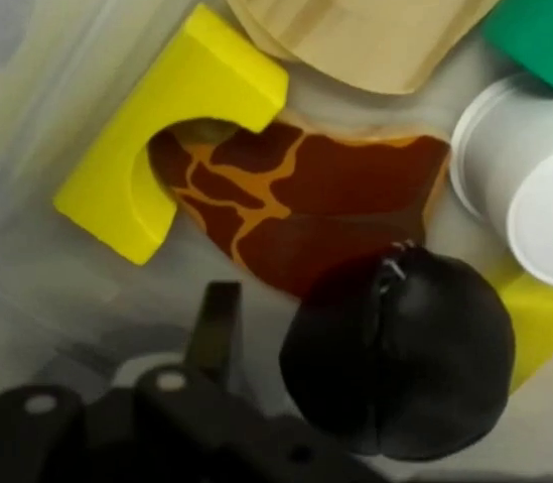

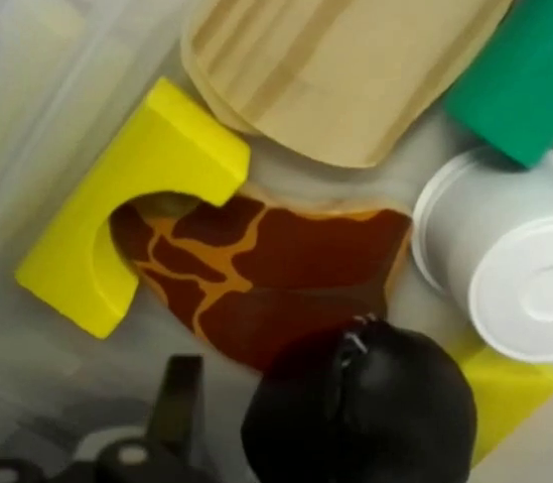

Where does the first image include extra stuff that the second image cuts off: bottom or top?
bottom
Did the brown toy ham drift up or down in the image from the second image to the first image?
up
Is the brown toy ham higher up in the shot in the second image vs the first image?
no
